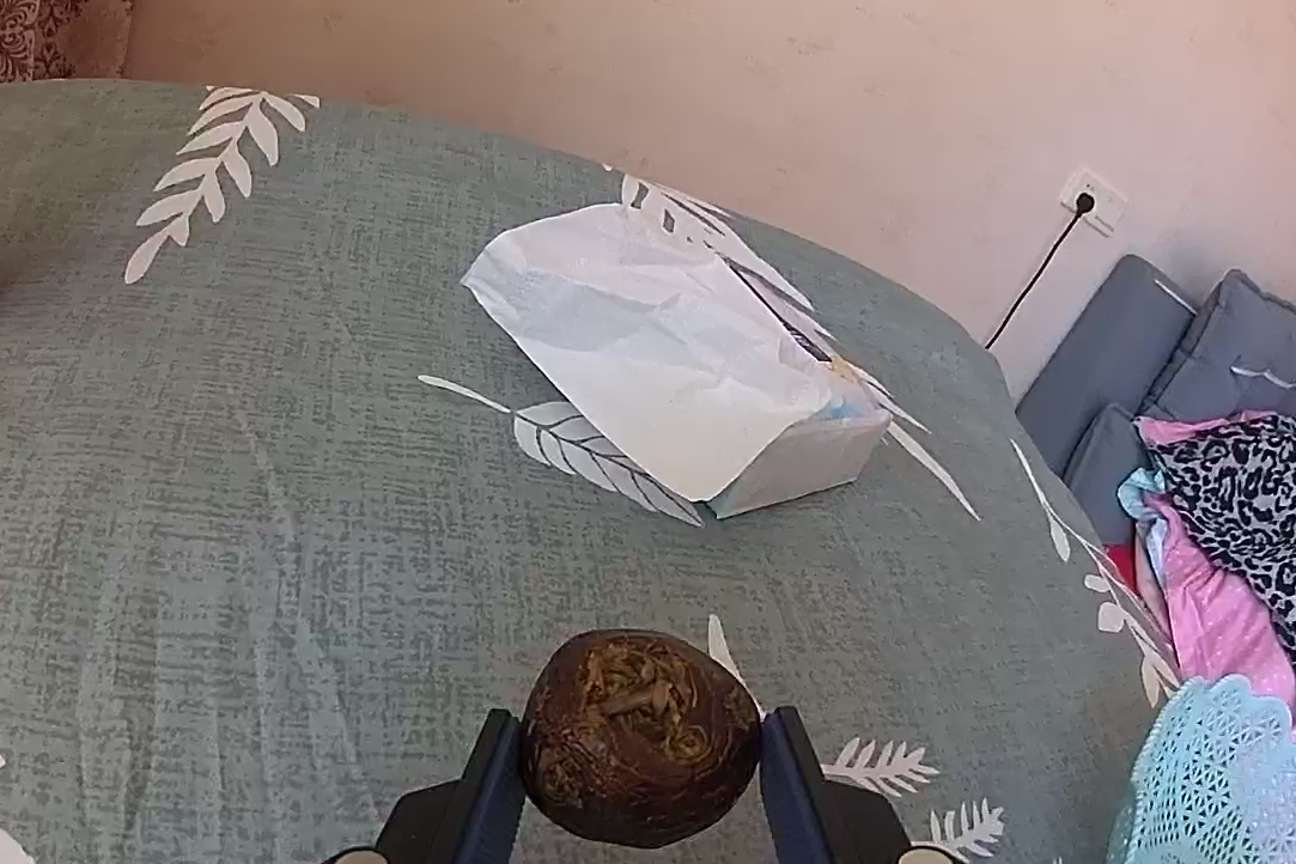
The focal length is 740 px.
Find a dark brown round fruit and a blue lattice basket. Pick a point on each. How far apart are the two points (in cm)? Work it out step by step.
Dark brown round fruit: at (639, 730), depth: about 11.1 cm
Blue lattice basket: at (1237, 827), depth: about 24.1 cm
Offset across the image: about 29.9 cm
Depth offset = 24.1 - 11.1 = 13.0 cm
Distance = sqrt(offset across the image^2 + depth offset^2) = sqrt(29.9^2 + 13.0^2) = 32.6 cm
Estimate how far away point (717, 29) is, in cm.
79.5
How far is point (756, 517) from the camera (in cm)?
27.8
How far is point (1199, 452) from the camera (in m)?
1.158
